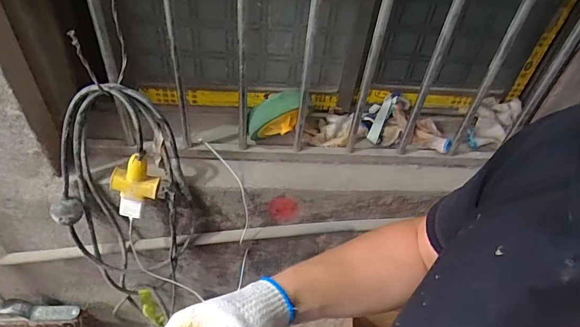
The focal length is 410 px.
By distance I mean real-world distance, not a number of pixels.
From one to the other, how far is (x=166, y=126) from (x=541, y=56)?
837 mm

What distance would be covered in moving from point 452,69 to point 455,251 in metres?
0.751

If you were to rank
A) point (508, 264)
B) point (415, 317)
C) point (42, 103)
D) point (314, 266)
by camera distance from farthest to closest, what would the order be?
1. point (42, 103)
2. point (314, 266)
3. point (415, 317)
4. point (508, 264)

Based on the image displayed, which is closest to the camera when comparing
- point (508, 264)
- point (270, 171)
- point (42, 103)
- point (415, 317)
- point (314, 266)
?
point (508, 264)

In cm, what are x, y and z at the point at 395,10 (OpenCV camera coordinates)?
(20.6, -29.8, 79.0)

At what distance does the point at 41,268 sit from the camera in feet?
3.343

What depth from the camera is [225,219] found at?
0.920 meters

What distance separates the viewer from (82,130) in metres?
0.737

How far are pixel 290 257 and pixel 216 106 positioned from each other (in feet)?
1.420

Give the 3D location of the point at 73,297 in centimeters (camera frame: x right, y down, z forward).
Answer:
(-60.1, 37.1, 113.6)

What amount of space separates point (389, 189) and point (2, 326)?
1.074 meters

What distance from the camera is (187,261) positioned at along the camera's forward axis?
1.046 metres

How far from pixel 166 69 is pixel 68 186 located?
1.031 feet

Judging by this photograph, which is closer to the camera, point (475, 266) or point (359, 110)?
point (475, 266)

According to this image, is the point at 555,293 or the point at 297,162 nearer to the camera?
the point at 555,293

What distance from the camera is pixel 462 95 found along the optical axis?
1008 millimetres

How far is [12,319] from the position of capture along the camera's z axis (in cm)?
107.2

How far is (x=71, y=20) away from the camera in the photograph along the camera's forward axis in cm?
77.8

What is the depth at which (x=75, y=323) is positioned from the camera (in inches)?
44.88

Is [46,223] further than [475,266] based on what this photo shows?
Yes

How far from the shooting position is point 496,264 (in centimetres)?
25.6

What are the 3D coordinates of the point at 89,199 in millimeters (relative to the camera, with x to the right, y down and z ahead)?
(-406, 72, 830)

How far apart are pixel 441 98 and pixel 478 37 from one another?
0.531ft
